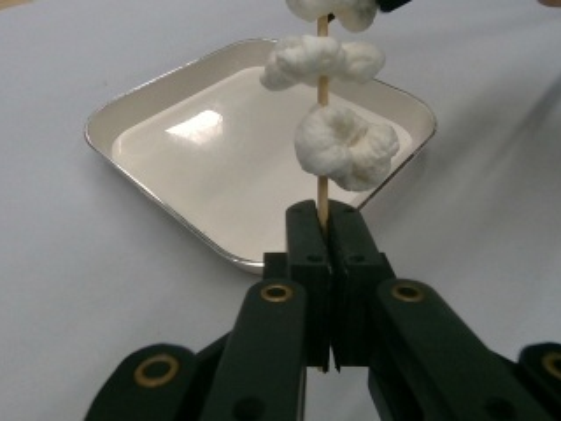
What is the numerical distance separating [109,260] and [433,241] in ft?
0.480

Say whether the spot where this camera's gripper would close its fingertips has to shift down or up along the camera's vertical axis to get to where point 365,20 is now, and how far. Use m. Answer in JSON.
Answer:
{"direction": "up", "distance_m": 0.056}

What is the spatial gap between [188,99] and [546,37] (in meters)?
0.304

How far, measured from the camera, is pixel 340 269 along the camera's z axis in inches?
3.10

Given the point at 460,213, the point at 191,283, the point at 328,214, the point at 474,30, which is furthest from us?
the point at 474,30

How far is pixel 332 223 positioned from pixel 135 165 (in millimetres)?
144

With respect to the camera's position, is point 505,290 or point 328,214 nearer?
point 328,214

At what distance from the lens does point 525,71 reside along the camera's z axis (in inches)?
11.09

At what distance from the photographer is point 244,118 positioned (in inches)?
9.16

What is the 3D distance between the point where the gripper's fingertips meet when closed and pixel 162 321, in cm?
7.4

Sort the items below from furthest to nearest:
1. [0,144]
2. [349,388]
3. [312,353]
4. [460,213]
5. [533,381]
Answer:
1. [0,144]
2. [460,213]
3. [349,388]
4. [312,353]
5. [533,381]

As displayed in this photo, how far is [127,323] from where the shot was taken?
0.482 feet

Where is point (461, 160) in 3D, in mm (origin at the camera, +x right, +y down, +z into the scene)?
(102, -28, 214)

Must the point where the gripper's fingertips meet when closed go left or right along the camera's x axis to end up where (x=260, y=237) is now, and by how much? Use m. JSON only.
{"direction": "left", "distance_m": 0.019}

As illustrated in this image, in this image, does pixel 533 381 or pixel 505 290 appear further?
pixel 505 290

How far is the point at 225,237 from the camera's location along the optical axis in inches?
6.80

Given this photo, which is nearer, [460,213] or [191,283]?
[191,283]

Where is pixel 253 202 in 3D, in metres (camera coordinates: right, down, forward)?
(-0.013, -0.004, 0.188)

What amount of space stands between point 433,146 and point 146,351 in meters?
0.205

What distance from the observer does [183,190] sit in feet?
0.629

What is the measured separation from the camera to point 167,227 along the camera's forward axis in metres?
0.179

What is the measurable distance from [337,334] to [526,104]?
0.822 ft

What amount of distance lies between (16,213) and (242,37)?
21.5 centimetres

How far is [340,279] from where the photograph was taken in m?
0.078

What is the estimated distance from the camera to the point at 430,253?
17.1cm

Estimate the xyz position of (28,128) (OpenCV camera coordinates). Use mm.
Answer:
(-150, -49, 226)

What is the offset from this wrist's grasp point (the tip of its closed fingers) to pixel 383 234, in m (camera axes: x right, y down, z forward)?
(0.038, 0.004, 0.065)
